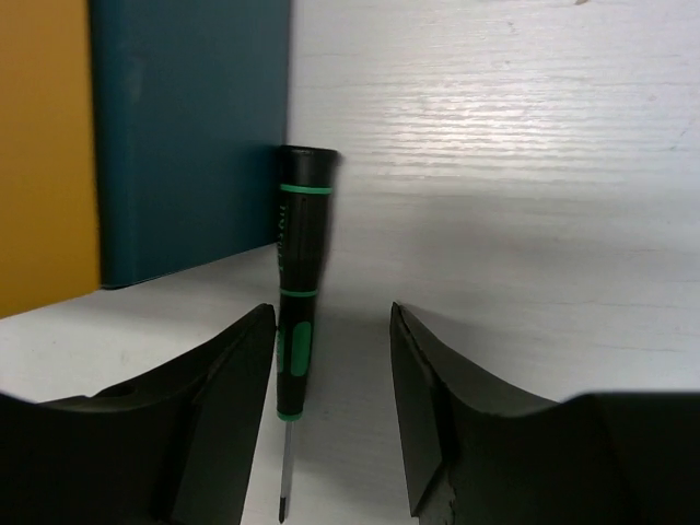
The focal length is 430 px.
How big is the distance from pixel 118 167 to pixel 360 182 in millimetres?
86

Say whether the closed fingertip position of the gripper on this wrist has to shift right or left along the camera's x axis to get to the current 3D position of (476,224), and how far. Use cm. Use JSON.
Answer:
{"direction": "right", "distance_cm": 4.7}

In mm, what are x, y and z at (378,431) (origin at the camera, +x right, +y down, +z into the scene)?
(11, 60, 159)

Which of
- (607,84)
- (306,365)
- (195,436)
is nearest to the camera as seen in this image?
(195,436)

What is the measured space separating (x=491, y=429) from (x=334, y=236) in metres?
0.110

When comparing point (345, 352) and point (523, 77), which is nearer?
point (523, 77)

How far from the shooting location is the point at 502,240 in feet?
0.453

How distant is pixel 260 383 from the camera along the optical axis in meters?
0.128

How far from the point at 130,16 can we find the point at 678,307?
15.8 cm

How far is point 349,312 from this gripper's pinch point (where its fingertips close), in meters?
0.008

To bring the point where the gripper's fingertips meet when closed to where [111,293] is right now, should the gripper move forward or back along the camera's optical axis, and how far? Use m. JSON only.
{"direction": "forward", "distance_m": 0.028}

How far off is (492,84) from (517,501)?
0.120 m

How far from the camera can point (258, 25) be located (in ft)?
0.379

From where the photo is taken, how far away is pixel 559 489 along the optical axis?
0.039m

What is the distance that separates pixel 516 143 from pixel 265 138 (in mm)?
77

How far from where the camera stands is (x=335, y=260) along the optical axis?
15.2 cm

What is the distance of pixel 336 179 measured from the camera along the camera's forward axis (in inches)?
5.81

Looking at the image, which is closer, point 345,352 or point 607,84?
point 607,84

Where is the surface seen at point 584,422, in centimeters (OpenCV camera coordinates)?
(1.9, 1.2, 3.4)

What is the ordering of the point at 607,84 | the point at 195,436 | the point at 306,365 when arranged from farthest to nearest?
the point at 306,365
the point at 607,84
the point at 195,436

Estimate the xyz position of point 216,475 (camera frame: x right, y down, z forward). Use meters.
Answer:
(-0.027, 0.042, 0.086)

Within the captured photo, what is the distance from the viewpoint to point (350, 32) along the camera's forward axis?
13.9 cm

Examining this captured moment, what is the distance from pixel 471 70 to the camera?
132 millimetres

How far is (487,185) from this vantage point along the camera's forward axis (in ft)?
0.448

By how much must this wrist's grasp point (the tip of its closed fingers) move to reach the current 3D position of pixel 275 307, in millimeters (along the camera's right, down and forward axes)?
(-22, -2, 10)

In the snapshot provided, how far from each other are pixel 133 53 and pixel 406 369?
3.55 inches

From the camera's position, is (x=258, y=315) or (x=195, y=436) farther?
(x=258, y=315)
